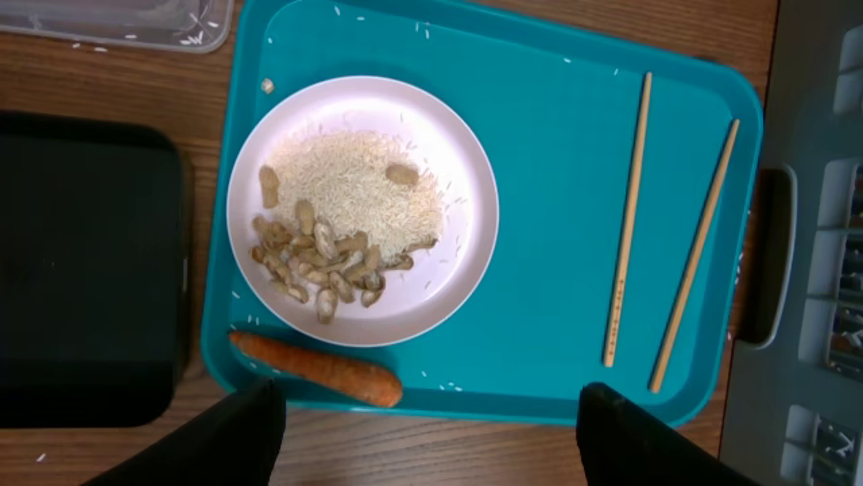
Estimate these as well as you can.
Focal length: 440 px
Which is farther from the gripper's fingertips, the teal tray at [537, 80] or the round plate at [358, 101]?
the teal tray

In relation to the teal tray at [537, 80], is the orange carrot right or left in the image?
left

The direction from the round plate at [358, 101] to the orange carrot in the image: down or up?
down

